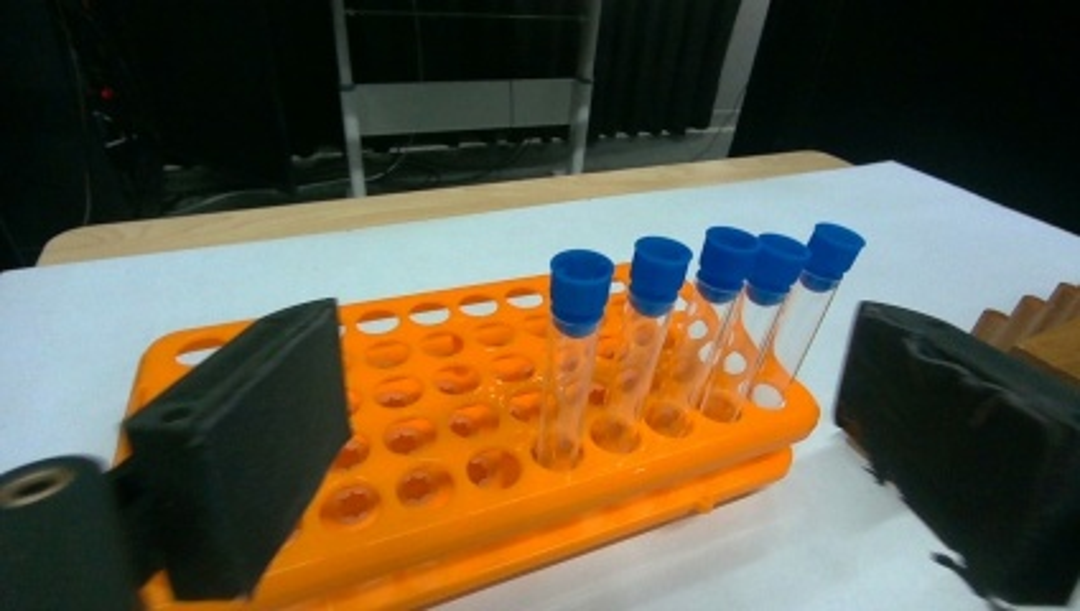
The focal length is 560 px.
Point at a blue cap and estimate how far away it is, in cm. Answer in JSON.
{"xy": [660, 255], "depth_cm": 15.2}
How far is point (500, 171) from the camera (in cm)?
215.1
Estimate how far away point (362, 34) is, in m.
1.805
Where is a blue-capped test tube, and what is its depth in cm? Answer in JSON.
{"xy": [582, 271], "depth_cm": 14.6}
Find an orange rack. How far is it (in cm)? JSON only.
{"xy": [439, 515], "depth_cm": 16.6}
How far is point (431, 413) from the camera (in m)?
0.199
